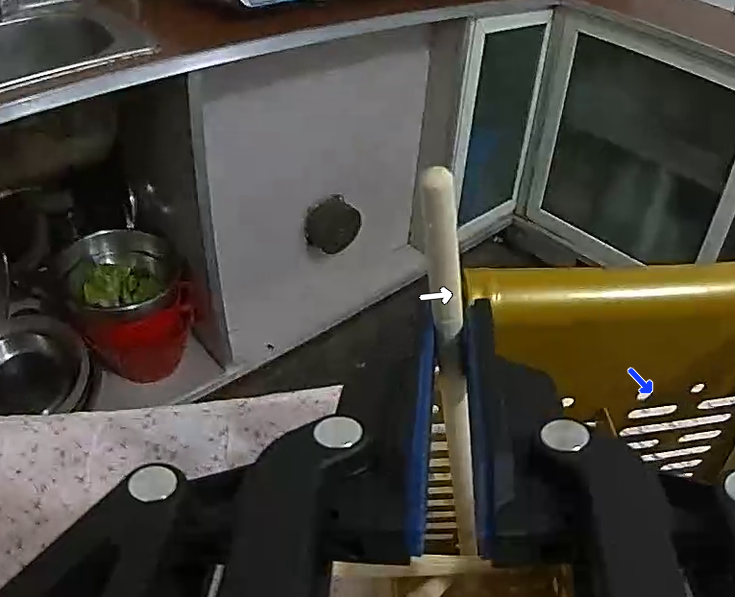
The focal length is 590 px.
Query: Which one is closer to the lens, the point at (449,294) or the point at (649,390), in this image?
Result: the point at (449,294)
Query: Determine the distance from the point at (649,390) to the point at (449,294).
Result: 0.116 m
